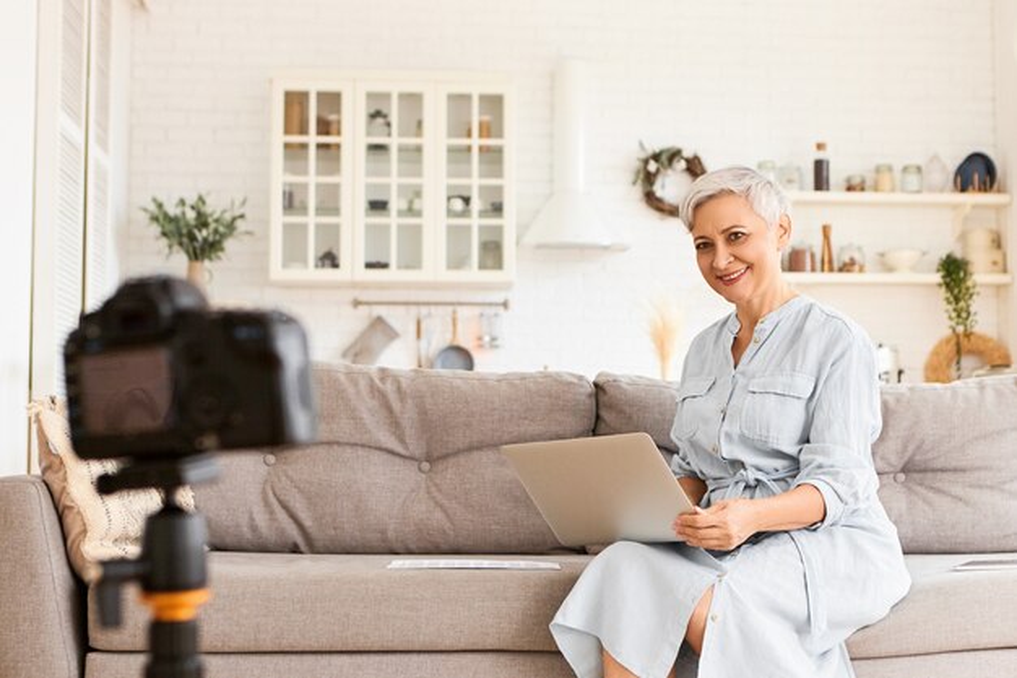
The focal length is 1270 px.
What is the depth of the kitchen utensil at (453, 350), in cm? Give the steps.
Endpoints: (455, 309), (455, 370)
Actual size ~ 29.4 cm
Apparent size = 370 - 309 = 61 px
Distance from the camera = focal length * actual size / apparent size = 1270 * 29.4 / 61 = 612.1 cm
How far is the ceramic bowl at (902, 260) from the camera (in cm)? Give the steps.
Endpoints: (881, 257), (922, 256)
Actual size ~ 20.2 cm
Apparent size = sqrt((922 - 881)**2 + (257 - 256)**2) = 41 px
Distance from the camera = focal length * actual size / apparent size = 1270 * 20.2 / 41 = 625.7 cm
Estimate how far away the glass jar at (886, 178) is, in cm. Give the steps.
Endpoints: (884, 163), (884, 192)
Actual size ~ 14.1 cm
Apparent size = 192 - 163 = 29 px
Distance from the camera = focal length * actual size / apparent size = 1270 * 14.1 / 29 = 617.5 cm
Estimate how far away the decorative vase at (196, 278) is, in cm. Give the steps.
Endpoints: (201, 261), (201, 291)
Actual size ~ 13.7 cm
Apparent size = 291 - 261 = 30 px
Distance from the camera = focal length * actual size / apparent size = 1270 * 13.7 / 30 = 580.0 cm
